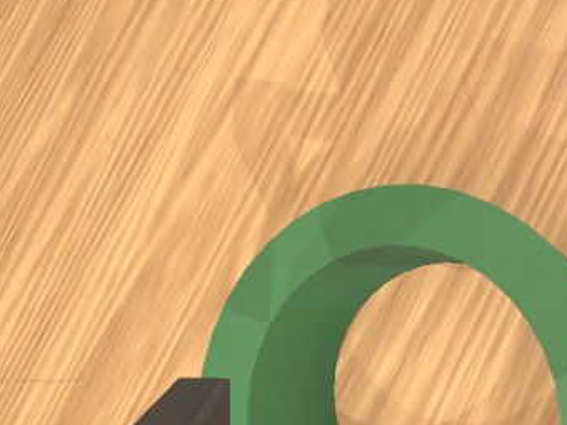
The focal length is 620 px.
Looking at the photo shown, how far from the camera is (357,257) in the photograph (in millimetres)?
162

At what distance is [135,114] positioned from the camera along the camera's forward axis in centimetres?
27.1

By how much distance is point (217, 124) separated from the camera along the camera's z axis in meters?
0.248

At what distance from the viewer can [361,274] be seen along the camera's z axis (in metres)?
0.179

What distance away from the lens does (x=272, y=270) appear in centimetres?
16.7

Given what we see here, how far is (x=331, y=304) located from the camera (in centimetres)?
18.4

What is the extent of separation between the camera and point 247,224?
23.2cm

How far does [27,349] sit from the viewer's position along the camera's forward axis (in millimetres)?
277

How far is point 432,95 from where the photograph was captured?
20.2 centimetres
